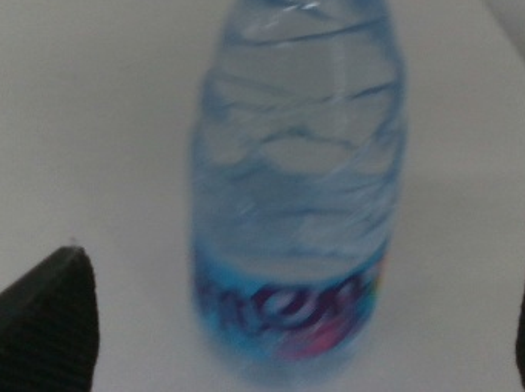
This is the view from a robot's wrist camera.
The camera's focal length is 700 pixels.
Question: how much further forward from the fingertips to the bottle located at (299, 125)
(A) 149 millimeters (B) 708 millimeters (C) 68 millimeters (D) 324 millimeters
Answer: C

